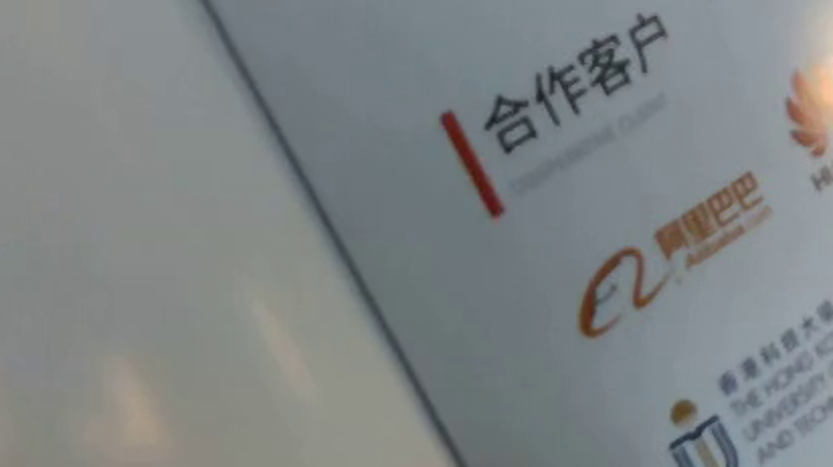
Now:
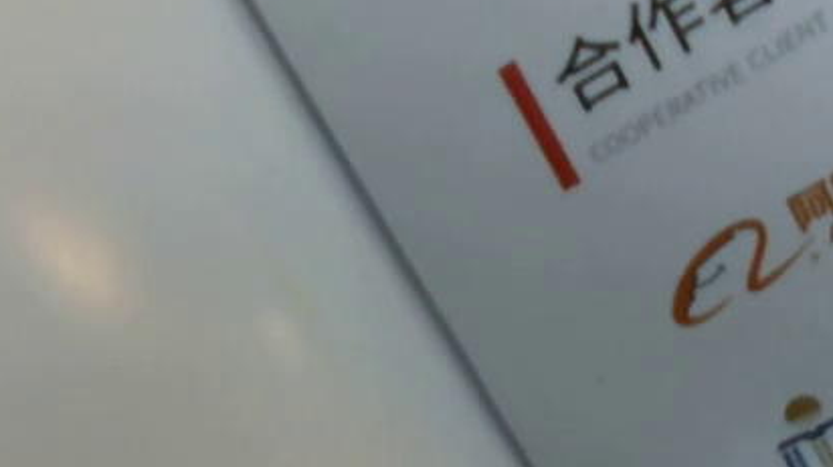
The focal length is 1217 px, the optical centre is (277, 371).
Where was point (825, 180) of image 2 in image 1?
[678, 220]
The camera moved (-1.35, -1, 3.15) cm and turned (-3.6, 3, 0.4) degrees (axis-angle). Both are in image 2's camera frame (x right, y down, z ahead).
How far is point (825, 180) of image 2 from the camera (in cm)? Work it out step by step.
In image 1: (678, 220)
Lens distortion: small
With the camera's turn undone = (678, 220) rotated by (3.6, -3, -0.4) degrees = (611, 142)
Shift in x = 611 - 825 = -214 px
Pixels from centre = 611 - 277 = 334 px
Depth = (focal length * move right - pixels from centre * move ahead) / shift = (1217 * (-1.35) - 334 * 3.15) / (-214) = (-1642.95 - 1052.1) / (-214) = -2695.05 / (-214) = 12.6 cm
